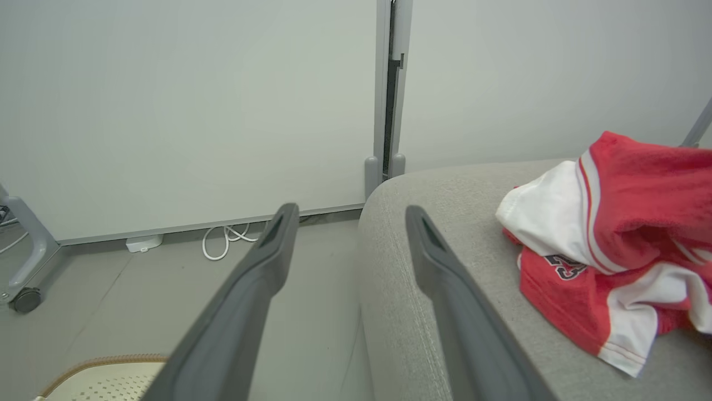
From the viewpoint of this photo, the clothing at pixel column 640, row 195 is 20.1 cm away.
The Euclidean distance from the clothing at pixel column 640, row 195 to the surface at column 451, row 25 measures 56.2 cm.
Of the surface at column 316, row 89 and the surface at column 523, row 224, the lower depth value goes to the surface at column 523, row 224.
